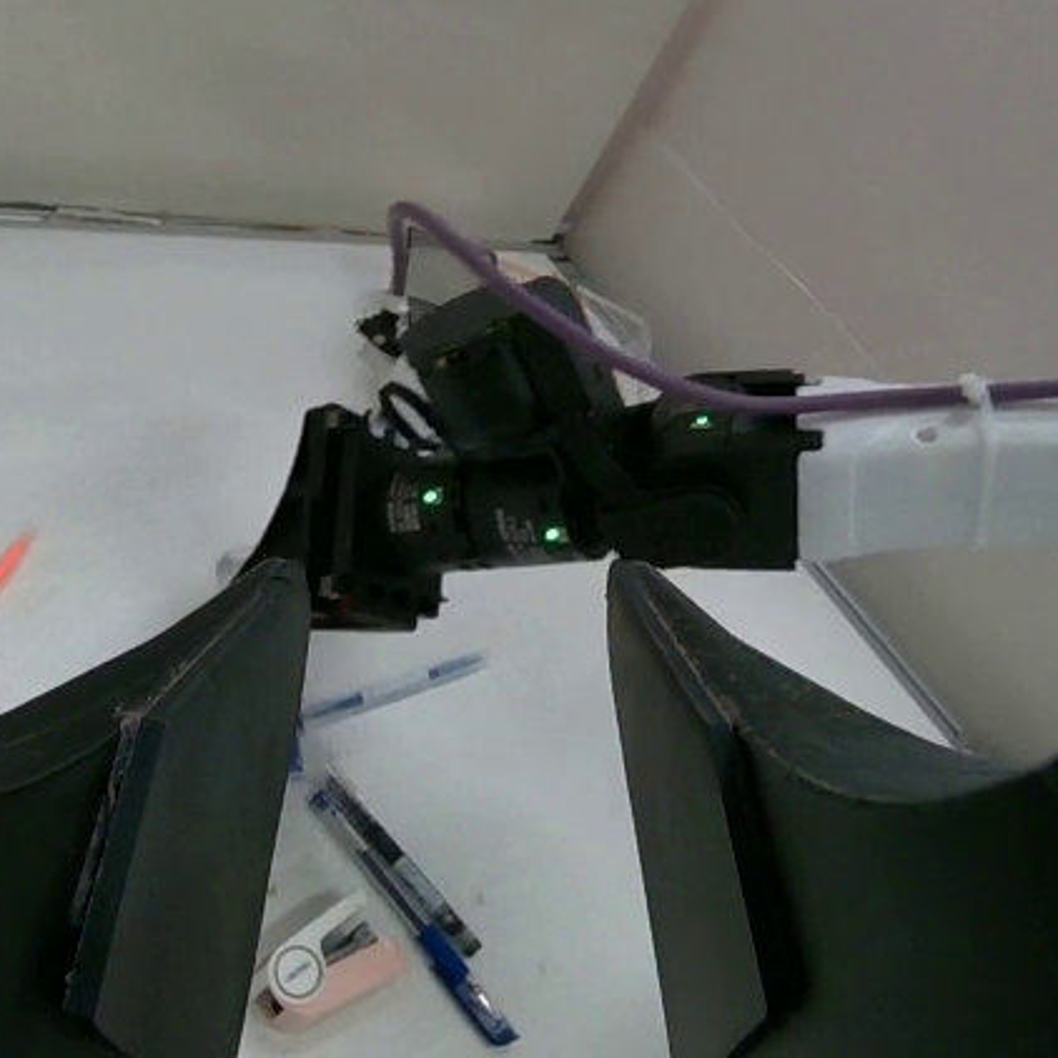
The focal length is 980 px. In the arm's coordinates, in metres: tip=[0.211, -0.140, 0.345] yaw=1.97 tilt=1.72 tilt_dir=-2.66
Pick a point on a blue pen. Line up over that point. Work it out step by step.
Blue pen: pixel (450, 968)
Going straight down, the gripper lands: below the picture
Error right in the picture ≈ 0.155 m
Error up in the picture ≈ 0.091 m
Picture right, in the arm's axes = (cos(yaw), sin(yaw)) = (cos(1.97), sin(1.97)) = (-0.389, 0.921)
Picture up, in the arm's axes = (-sin(yaw), cos(yaw)) = (-0.921, -0.389)
Move = error right · picture right + error up · picture up = 0.155 · (-0.389, 0.921) + 0.091 · (-0.921, -0.389) = (-0.144, 0.107) m
Goal = tip + move = (0.211, -0.140) + (-0.144, 0.107) = (0.067, -0.033) m
Length of the move = √((-0.144)² + 0.107²) = 0.179 m
Lined up before moving (within 0.02 m)? 0.179 ≥ 0.02, so no
